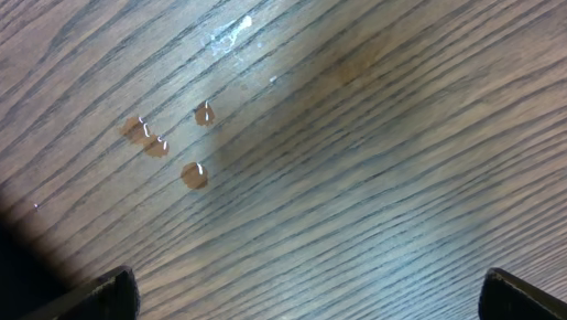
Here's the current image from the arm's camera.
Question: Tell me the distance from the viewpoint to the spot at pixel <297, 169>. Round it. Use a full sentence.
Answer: In camera coordinates, the spot at pixel <297, 169> has a depth of 7in.

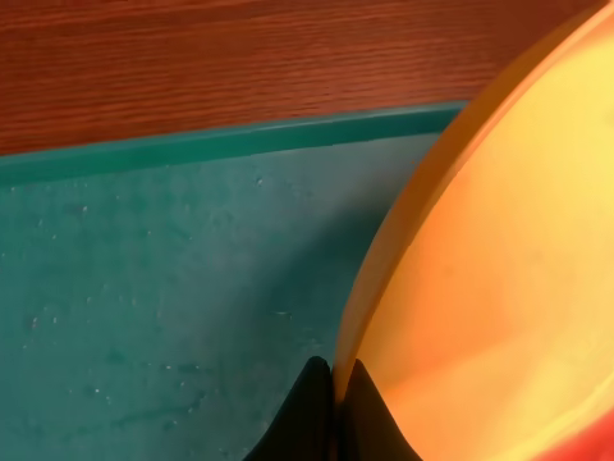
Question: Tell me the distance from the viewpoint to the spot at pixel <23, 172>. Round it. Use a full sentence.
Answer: In camera coordinates, the spot at pixel <23, 172> has a depth of 11in.

